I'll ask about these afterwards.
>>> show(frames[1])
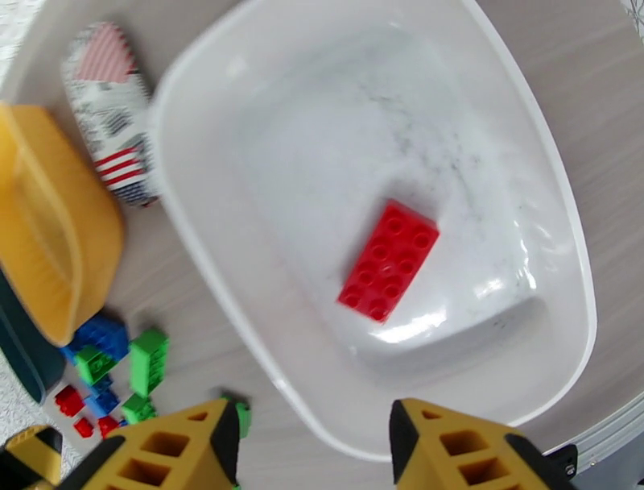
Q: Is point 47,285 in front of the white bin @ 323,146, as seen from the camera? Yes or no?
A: no
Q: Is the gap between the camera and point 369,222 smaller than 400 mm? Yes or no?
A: yes
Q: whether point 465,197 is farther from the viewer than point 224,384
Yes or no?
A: no
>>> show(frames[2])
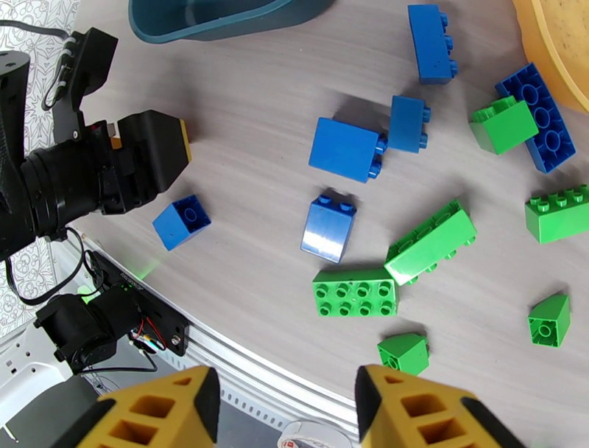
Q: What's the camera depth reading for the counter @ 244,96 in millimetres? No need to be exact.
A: 227
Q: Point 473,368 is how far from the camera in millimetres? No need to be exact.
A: 217
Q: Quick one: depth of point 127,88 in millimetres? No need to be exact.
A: 273
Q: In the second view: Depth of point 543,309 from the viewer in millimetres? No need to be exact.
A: 169
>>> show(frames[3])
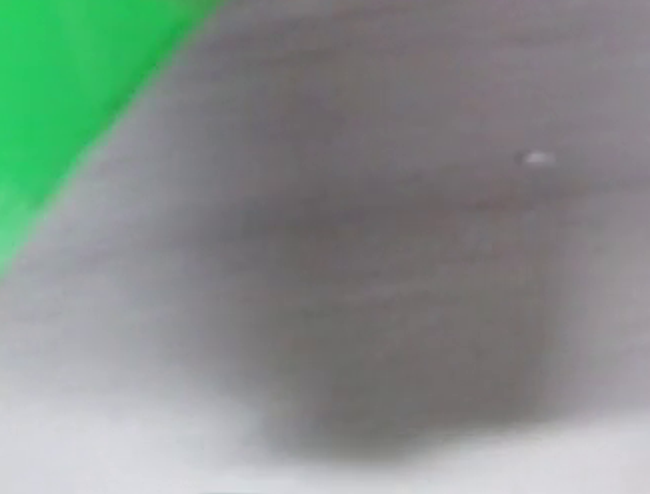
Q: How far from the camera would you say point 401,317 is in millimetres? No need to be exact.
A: 104
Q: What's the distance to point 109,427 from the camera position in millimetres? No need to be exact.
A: 116
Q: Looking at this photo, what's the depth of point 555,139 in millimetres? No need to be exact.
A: 92
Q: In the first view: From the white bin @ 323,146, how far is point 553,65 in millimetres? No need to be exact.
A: 152
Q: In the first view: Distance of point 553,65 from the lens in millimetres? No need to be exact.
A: 136
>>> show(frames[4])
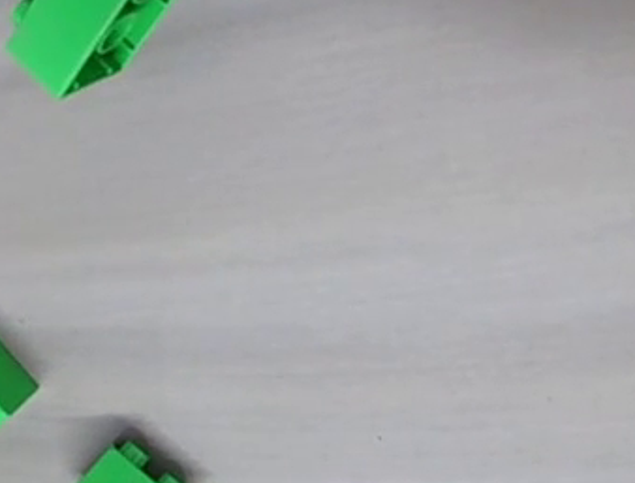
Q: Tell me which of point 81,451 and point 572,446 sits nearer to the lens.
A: point 572,446
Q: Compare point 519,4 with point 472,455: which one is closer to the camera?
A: point 519,4
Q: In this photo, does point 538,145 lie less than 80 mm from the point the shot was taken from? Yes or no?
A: no
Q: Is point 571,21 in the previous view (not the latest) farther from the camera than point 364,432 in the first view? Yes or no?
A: no
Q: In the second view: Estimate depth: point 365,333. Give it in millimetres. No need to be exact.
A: 250
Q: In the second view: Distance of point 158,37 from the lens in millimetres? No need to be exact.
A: 164
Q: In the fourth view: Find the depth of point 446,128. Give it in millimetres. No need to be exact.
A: 181
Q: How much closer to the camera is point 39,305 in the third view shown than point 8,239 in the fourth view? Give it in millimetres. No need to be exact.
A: 125
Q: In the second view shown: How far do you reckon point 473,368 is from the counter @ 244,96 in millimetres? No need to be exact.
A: 304
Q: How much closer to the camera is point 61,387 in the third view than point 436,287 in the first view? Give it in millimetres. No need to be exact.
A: 81
